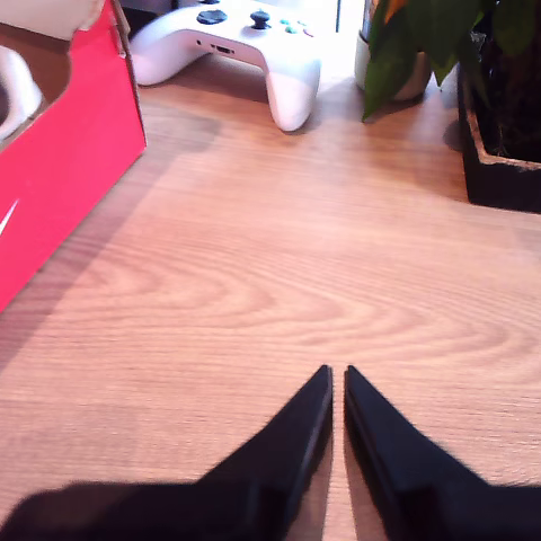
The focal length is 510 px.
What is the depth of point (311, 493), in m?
0.093
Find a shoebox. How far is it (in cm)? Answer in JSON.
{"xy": [41, 192], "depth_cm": 27.3}
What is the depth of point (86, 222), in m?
0.322
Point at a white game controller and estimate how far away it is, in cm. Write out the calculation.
Location: (245, 51)
Opposite edges: (150, 23), (320, 76)
Apparent size = √((320 − 150)² + (76 − 23)²) = 178 px
True size ≈ 14.1 cm
Distance = focal length × true size / apparent size = 510 × 14.1 / 178 = 40.4 cm
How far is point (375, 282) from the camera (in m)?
0.305
